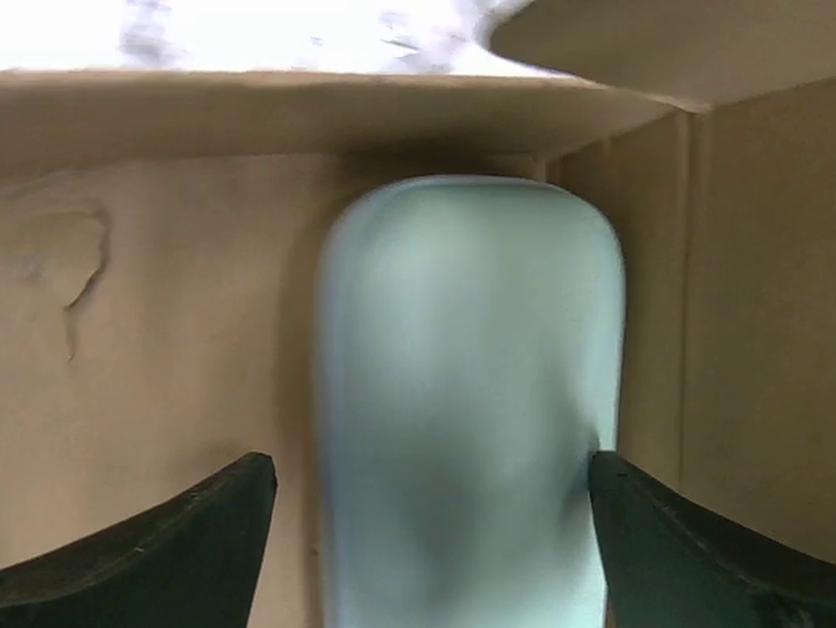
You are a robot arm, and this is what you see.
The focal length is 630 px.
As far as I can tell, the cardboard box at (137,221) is one hundred forty-six millimetres from the camera.
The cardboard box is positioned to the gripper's left.
